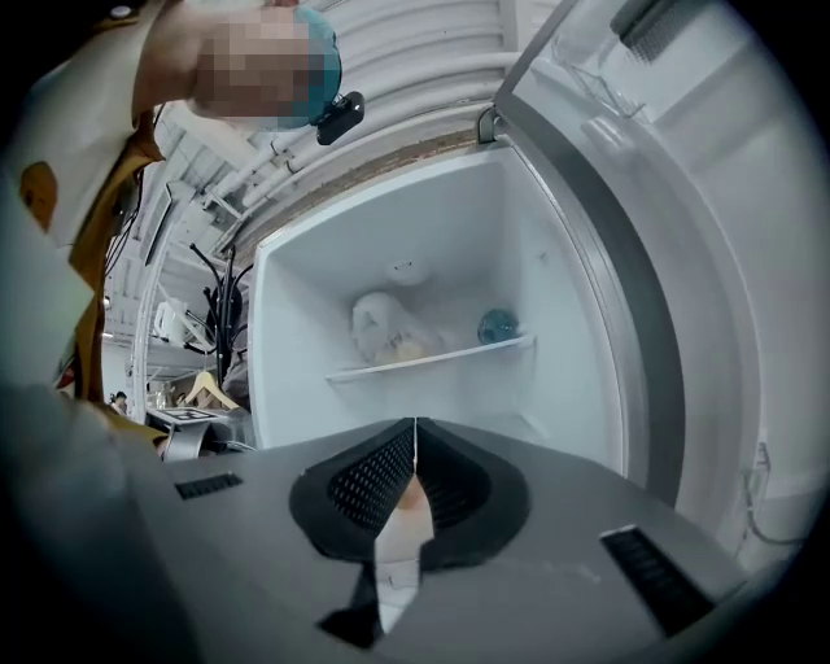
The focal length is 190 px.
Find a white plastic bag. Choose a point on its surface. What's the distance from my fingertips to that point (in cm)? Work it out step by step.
Where the fingertips would meet: at (402, 420), depth ≈ 10.7 cm
White plastic bag: at (387, 335), depth ≈ 50.6 cm
Forward = object depth - fingertip depth = 50.6 - 10.7 = 39.9 cm
Right of the fingertips ≈ -6.4 cm
Down from the fingertips ≈ -3.5 cm
Total distance = √(forward² + right² + down²) = √(39.9² + (-6.4)² + (-3.5)²) = 40.6 cm
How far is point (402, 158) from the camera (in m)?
0.949
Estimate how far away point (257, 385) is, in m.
0.246
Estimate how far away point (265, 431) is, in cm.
23.0
